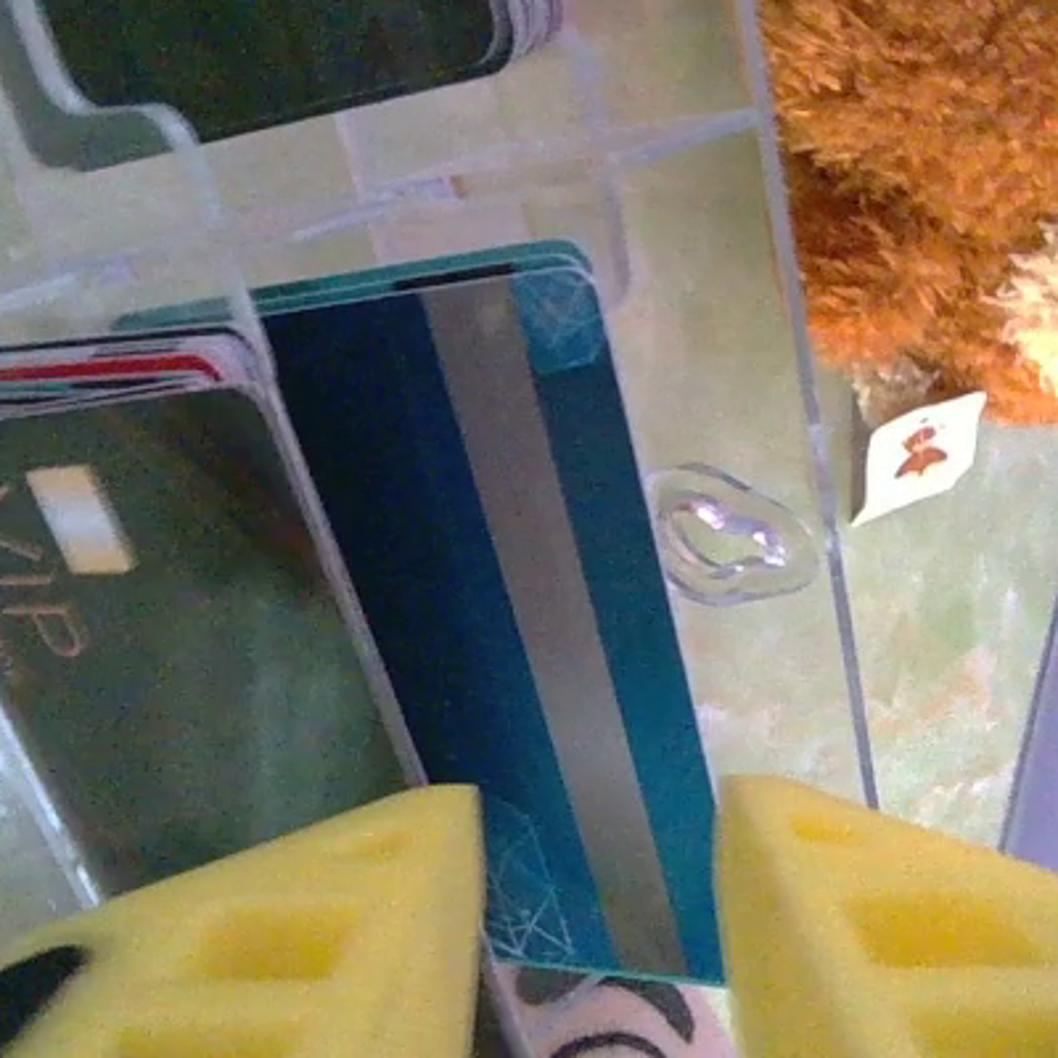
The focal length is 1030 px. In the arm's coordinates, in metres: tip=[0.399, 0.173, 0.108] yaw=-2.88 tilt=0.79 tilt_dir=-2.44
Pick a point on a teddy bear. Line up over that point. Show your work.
Teddy bear: at (1040, 212)
Spot straight below the gripper: (461, 753)
Gap right in the image ≈ 0.165 m
Gap up in the image ≈ 0.063 m
Image right, in the arm's axes = (cos(yaw), sin(yaw)) = (cos(-2.88), sin(-2.88)) = (-0.966, -0.259)
Image up, in the arm's axes = (-sin(yaw), cos(yaw)) = (0.259, -0.966)
Move = gap right × image right + gap up × image up = 0.165 × (-0.966, -0.259) + 0.063 × (0.259, -0.966) = (-0.143, -0.104) m
New position = tip + move = (0.399, 0.173) + (-0.143, -0.104) = (0.256, 0.069) m
Distance to move = √((-0.143)² + (-0.104)²) = 0.177 m
Lined up already (within 0.02 m)? 0.177 ≥ 0.02, so no
